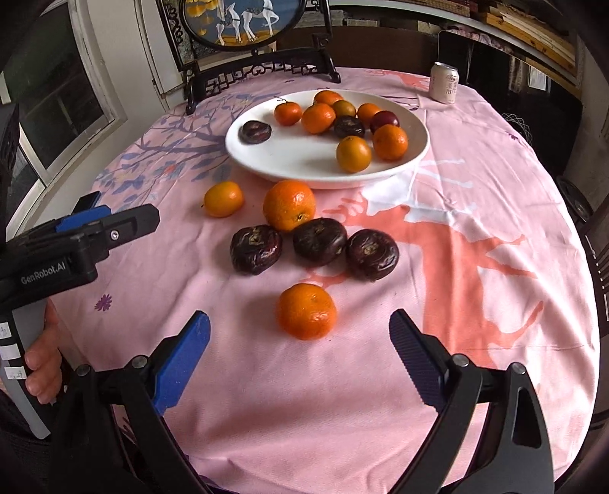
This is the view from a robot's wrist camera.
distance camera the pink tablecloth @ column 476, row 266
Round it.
16 cm
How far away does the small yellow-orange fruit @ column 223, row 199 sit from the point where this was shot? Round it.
21 cm
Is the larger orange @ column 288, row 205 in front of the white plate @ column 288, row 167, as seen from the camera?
yes
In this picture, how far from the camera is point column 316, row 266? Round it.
18 cm
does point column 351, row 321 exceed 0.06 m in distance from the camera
yes
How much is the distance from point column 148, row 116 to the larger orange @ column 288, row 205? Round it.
151 cm
